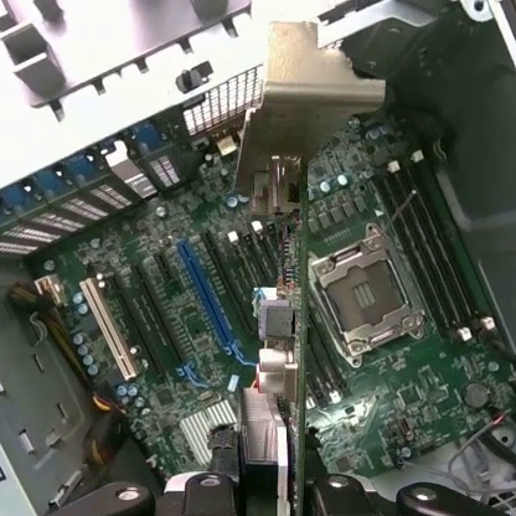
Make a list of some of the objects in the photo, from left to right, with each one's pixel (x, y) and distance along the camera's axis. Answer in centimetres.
silver heatsink: [196, 428], 39.3 cm
silver CPU socket: [367, 299], 39.6 cm

